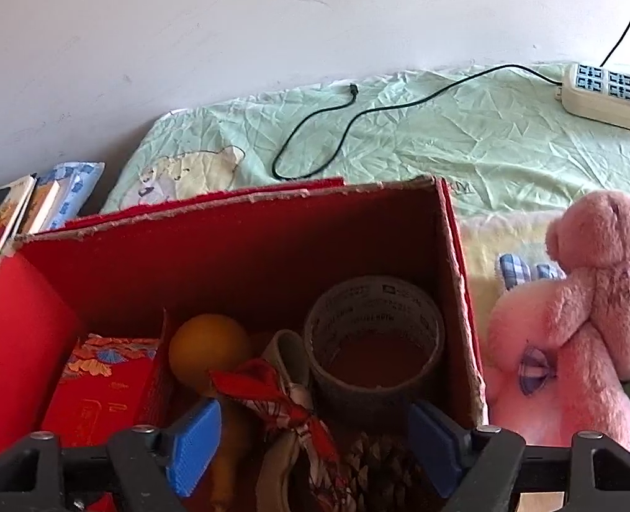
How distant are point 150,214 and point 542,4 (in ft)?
1.791

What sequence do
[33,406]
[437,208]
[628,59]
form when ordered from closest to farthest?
[437,208] < [33,406] < [628,59]

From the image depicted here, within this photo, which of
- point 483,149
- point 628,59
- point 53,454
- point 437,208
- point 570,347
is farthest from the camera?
point 628,59

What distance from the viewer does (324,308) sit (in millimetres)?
276

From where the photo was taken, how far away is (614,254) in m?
0.199

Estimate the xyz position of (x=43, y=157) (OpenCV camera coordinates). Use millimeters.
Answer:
(-478, -182, 701)

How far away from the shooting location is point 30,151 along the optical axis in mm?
690

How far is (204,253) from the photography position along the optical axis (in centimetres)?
27.6

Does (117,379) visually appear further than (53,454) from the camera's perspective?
Yes

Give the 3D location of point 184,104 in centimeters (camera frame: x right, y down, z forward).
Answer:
(-19.2, -22.5, 63.6)

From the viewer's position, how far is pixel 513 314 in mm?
236

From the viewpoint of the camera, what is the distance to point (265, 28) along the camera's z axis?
0.552 metres

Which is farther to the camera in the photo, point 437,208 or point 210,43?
point 210,43

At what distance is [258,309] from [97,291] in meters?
0.122

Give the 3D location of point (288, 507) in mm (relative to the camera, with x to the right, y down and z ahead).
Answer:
(-14, 128, 211)

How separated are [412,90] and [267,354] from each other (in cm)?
41.0

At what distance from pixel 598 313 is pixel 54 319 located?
1.175 feet

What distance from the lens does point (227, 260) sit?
28.0 centimetres

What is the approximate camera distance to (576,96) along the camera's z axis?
17.38 inches

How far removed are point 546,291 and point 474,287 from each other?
4.16 inches

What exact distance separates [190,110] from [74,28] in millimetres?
223

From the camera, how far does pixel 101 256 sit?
28.1 centimetres

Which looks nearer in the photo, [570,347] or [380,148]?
[570,347]
